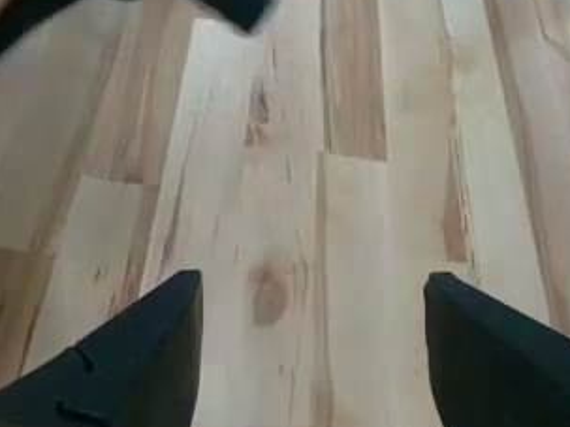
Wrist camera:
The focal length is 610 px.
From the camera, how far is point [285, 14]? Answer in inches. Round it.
17 inches

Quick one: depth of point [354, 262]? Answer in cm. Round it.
34 centimetres

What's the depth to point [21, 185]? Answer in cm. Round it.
32 centimetres

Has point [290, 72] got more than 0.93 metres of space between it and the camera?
No

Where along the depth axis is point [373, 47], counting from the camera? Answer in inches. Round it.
17 inches

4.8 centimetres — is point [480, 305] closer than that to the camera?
No

